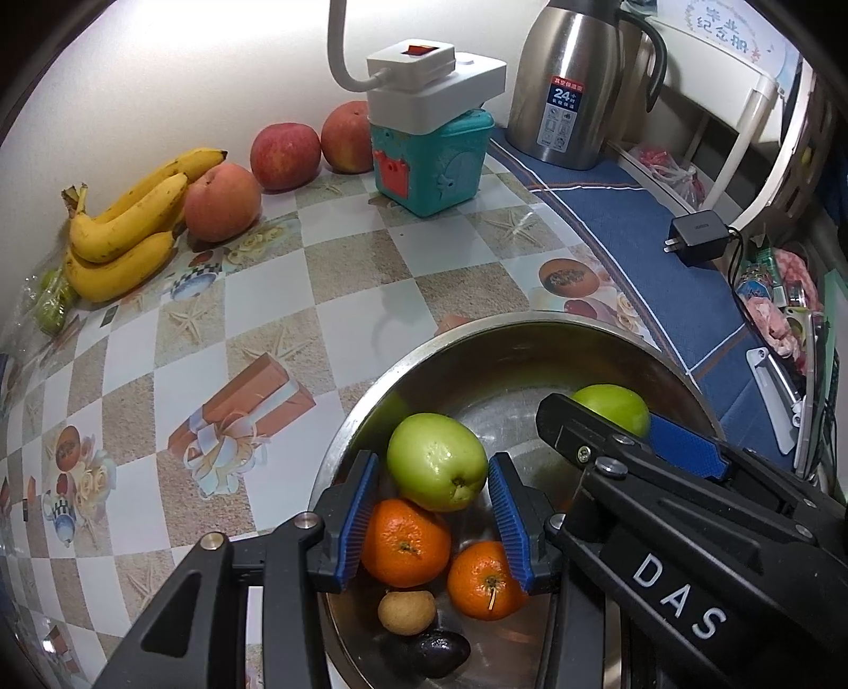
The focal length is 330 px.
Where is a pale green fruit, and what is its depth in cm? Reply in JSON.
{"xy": [437, 460], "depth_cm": 10.3}
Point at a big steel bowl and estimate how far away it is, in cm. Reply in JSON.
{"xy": [477, 339], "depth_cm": 15.6}
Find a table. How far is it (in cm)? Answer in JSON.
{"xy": [175, 339], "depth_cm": 18.1}
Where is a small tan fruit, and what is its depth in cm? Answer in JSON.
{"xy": [405, 612], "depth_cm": 10.8}
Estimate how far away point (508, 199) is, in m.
0.264
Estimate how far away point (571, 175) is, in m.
0.305
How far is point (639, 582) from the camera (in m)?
0.038
